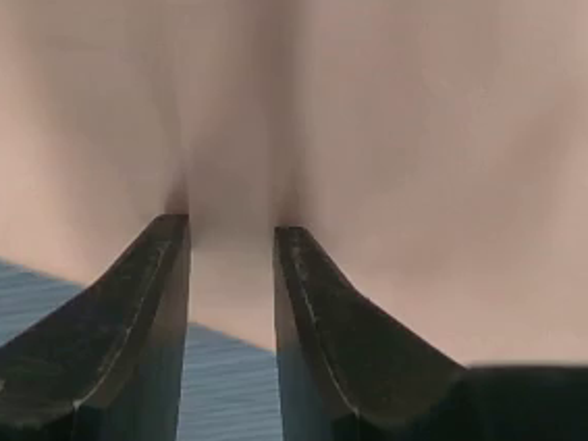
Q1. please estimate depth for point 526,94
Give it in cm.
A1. 15.3

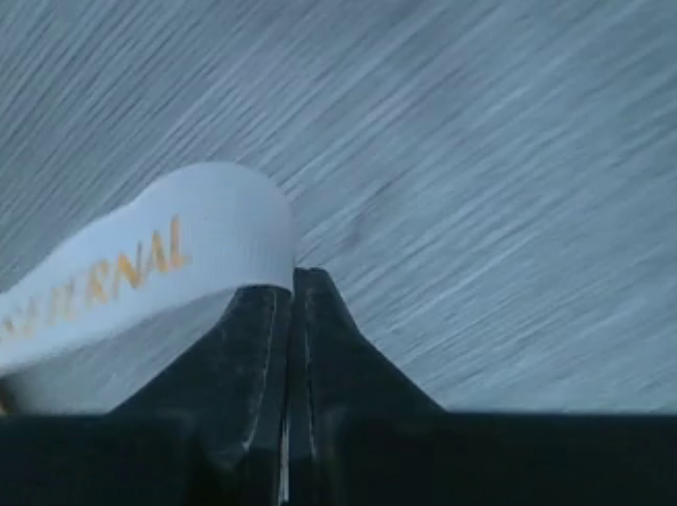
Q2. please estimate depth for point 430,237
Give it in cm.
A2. 21.8

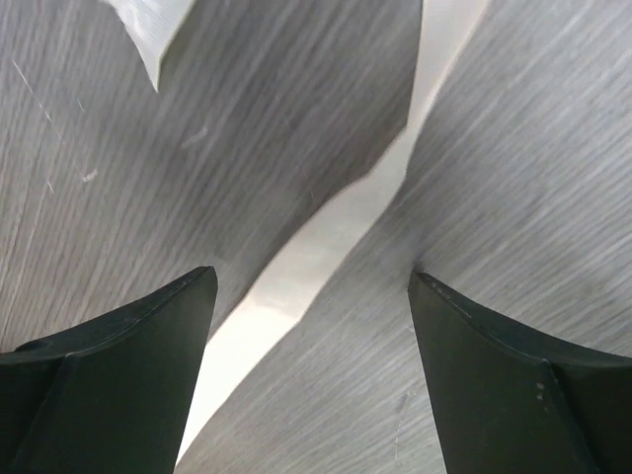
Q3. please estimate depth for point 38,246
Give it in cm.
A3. 16.8

